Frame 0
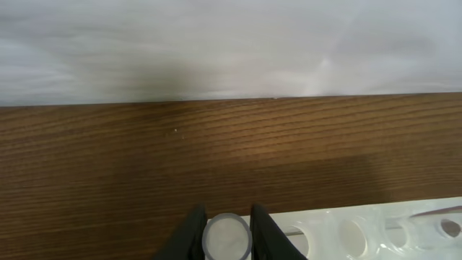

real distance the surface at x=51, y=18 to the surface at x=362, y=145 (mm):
307
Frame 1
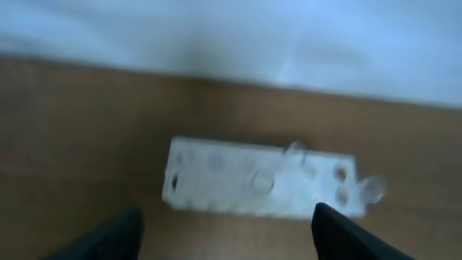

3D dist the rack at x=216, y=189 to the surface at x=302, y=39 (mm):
204
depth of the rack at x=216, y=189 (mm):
216
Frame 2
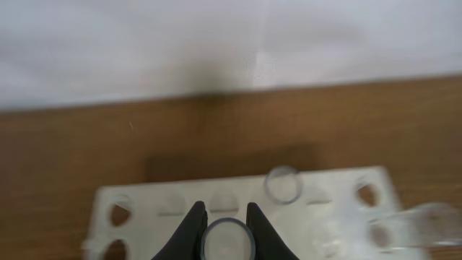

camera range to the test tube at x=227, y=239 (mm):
71
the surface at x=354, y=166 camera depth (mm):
247
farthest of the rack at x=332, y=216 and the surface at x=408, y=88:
surface at x=408, y=88
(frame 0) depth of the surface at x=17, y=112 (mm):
241
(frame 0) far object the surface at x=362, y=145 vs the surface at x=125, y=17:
surface at x=362, y=145
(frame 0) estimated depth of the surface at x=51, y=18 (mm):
169
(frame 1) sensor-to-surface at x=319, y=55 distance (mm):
304
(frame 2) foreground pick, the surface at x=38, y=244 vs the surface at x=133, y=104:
surface at x=38, y=244
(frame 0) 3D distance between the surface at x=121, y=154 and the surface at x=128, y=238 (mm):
78
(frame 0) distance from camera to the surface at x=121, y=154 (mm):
227
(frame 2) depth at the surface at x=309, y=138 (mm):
263
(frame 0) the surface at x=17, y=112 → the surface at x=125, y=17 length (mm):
172
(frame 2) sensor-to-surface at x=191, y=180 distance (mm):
241
